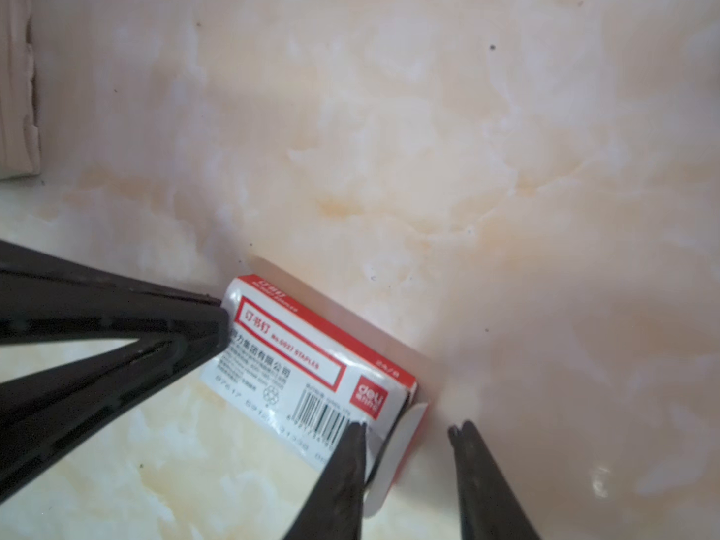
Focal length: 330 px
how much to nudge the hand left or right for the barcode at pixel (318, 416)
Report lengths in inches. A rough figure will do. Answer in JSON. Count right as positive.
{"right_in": -1}
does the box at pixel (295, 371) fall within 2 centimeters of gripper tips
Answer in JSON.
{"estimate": false}
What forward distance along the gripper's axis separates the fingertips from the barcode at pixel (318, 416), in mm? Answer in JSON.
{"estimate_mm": 12}
